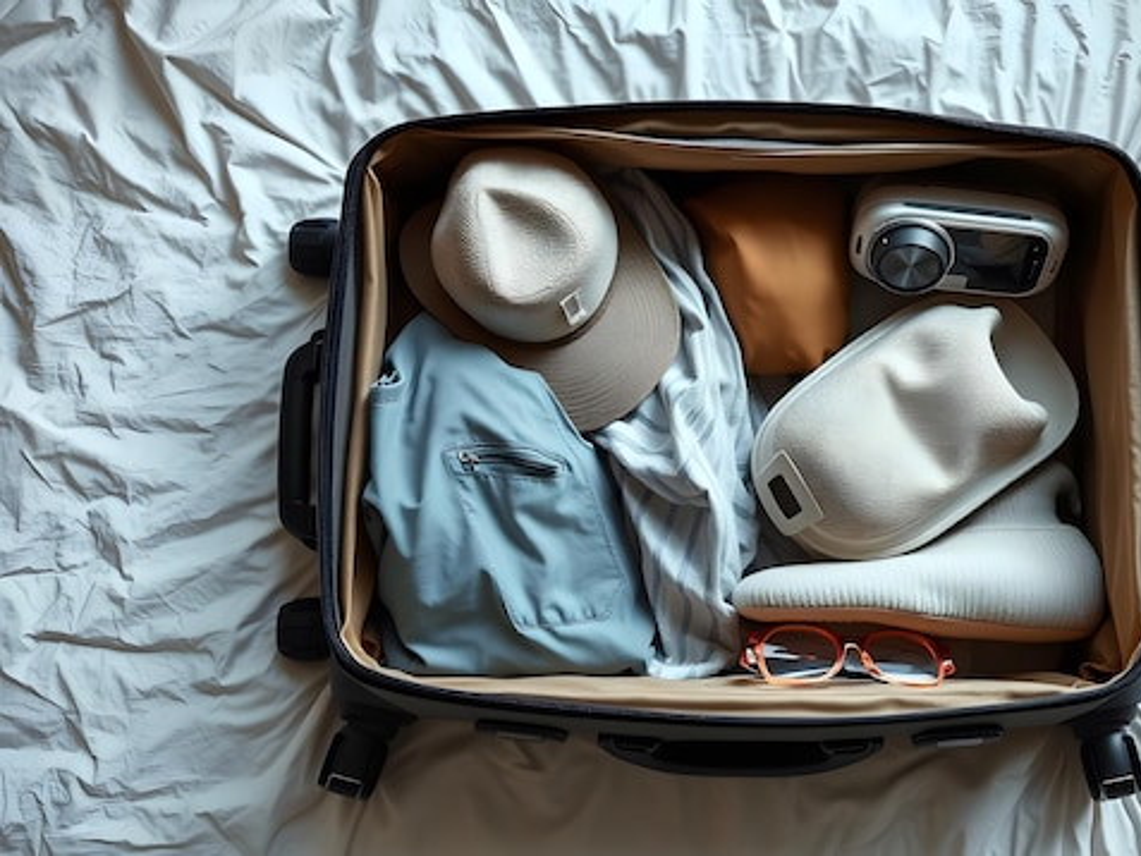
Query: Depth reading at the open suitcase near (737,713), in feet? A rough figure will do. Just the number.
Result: 4
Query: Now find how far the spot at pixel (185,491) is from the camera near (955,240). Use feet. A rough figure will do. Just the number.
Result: 2
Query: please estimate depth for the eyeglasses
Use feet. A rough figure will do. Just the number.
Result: 4
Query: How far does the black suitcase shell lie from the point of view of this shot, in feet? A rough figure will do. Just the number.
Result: 4
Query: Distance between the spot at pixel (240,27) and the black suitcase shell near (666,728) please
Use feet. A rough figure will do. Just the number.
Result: 2
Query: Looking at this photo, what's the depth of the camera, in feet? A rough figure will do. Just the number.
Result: 4
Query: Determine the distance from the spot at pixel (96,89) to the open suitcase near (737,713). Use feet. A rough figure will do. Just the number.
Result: 2
